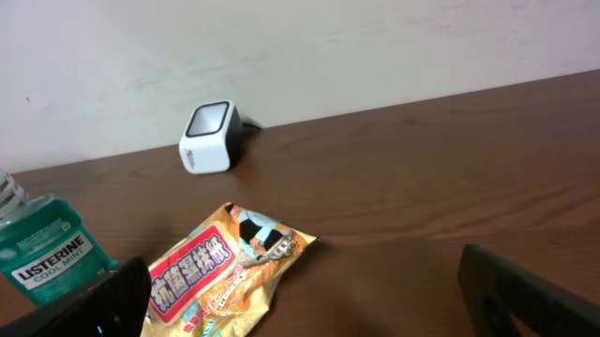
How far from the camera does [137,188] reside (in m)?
0.537

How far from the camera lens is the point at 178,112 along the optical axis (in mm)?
640

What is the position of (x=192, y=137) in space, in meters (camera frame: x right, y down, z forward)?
(-0.176, -0.051, 0.512)

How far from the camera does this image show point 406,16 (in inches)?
19.50

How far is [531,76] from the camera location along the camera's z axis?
20.44 inches

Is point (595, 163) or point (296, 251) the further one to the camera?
point (595, 163)

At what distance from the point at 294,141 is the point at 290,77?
0.129m

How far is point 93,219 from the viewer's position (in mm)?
482

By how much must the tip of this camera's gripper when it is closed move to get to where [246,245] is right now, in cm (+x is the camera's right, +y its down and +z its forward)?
(-4.5, 3.5, 17.6)

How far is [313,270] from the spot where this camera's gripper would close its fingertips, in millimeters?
211

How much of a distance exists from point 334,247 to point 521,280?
0.250 metres

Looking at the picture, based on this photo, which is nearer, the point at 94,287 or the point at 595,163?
the point at 94,287

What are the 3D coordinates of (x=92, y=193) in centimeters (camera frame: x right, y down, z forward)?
(-38.3, 4.9, 56.3)

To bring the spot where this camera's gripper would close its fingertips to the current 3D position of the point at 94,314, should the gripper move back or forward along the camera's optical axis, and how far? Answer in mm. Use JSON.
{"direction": "back", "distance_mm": 25}

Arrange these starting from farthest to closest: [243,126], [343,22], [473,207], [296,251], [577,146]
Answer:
[243,126], [343,22], [577,146], [473,207], [296,251]

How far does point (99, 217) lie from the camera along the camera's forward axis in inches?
18.97

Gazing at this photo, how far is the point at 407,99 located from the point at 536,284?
1.782 ft

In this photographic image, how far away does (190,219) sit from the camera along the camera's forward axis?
41.7 centimetres

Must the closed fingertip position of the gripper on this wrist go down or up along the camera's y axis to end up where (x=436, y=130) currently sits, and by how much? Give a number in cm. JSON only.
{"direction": "up", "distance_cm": 9.0}

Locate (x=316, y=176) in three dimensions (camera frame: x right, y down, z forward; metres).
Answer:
(0.027, 0.013, 0.431)

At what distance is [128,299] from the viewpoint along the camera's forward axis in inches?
3.28

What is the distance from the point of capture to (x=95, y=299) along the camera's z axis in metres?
0.070

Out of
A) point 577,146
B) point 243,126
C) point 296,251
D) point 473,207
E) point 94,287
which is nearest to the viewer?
point 94,287

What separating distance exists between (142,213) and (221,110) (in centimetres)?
22.0

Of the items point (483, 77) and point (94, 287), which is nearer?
point (94, 287)

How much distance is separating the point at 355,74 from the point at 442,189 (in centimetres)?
29.1

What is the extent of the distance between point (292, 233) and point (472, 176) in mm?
230
